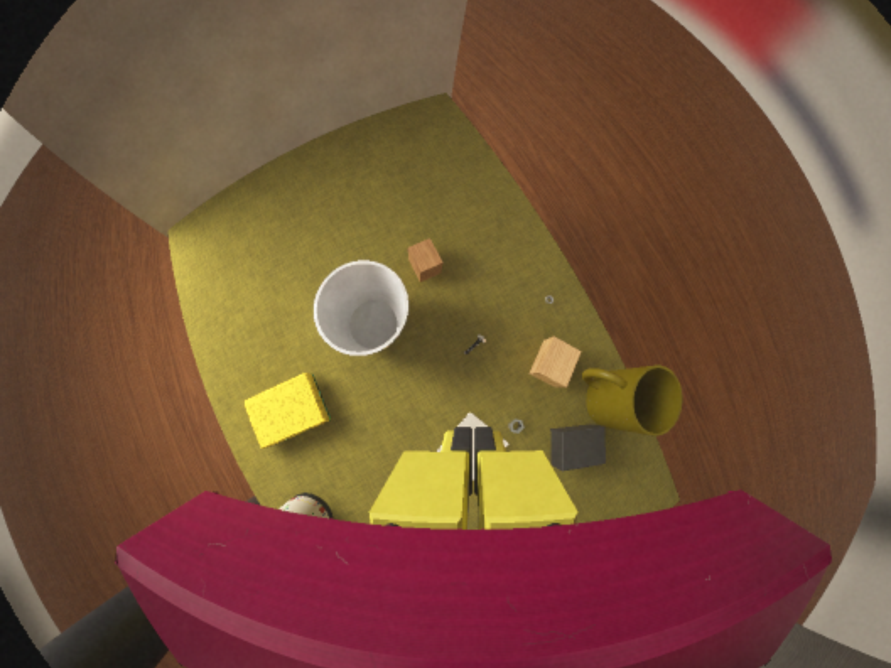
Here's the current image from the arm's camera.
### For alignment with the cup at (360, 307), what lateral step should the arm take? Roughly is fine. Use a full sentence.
Taken left-right from the claw, the cup at (360, 307) is located 5 inches to the left.

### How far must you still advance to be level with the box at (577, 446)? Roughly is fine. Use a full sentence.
Depth-wise, along the approach, the box at (577, 446) lies in front of the fingers by 8 inches.

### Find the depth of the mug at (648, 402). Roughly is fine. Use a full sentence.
The distance from the camera to the mug at (648, 402) is 15 inches.

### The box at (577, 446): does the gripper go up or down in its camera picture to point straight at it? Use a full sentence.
To aim directly at the box at (577, 446), the end effector must shift, in its own camera frame, down.

